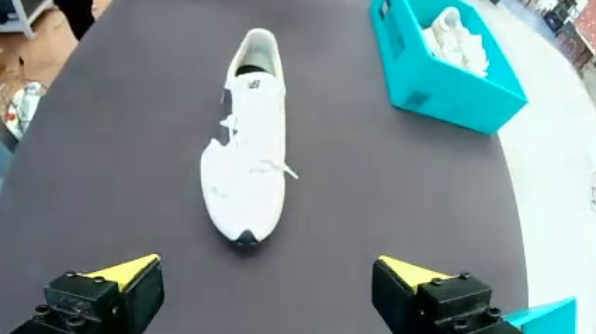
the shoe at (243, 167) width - 4 in.
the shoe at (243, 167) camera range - 13 in.
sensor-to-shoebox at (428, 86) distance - 19 in.
